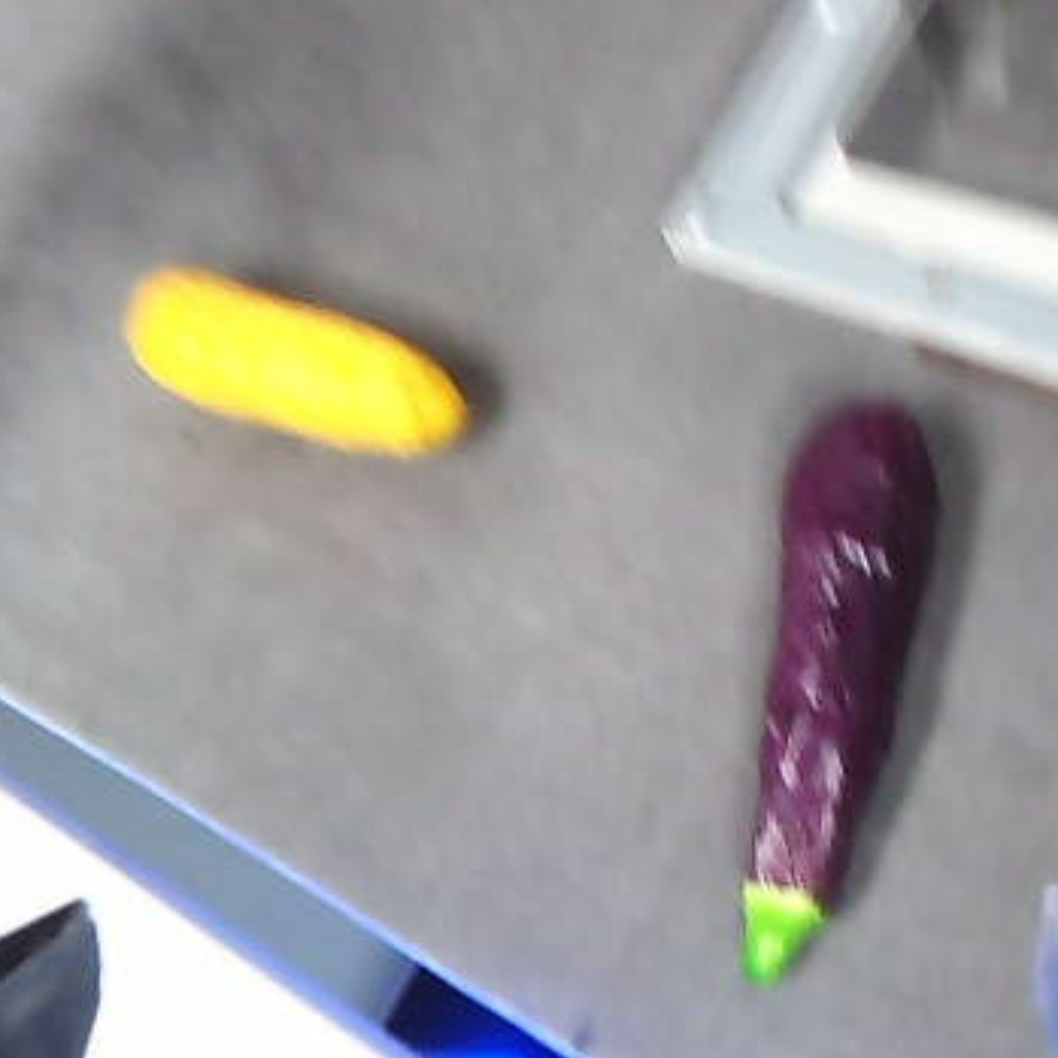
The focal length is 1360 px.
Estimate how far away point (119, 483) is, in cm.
51.6
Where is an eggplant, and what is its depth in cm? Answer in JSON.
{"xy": [862, 501], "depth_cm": 37.6}
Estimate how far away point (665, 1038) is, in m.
0.403
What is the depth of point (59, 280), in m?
0.546
